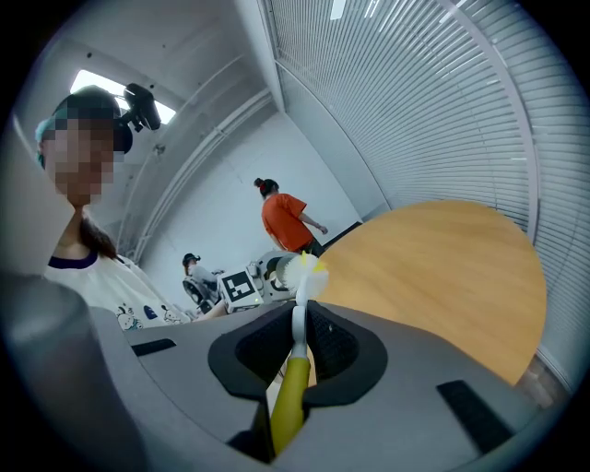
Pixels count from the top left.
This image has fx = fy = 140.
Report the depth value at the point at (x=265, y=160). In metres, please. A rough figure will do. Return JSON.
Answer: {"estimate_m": 2.0}
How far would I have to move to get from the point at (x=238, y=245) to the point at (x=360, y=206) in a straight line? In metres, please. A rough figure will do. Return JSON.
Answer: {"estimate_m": 2.1}
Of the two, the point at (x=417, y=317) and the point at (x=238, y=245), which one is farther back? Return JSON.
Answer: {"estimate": "point at (x=238, y=245)"}
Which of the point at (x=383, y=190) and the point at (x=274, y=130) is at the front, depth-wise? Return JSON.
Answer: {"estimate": "point at (x=383, y=190)"}
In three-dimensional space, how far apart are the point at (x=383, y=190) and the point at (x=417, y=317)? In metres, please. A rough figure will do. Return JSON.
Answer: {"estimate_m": 1.1}
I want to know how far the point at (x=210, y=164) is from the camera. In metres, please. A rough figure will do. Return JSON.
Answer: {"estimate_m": 2.1}
